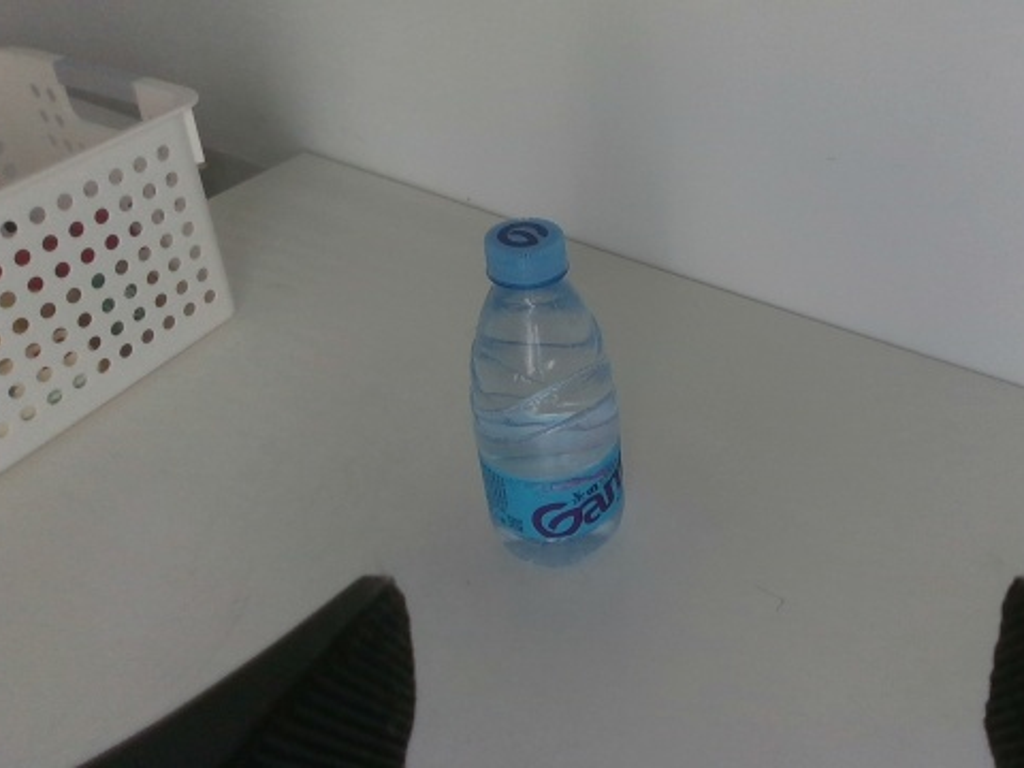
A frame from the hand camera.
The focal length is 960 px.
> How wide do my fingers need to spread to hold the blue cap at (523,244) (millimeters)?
29 millimeters
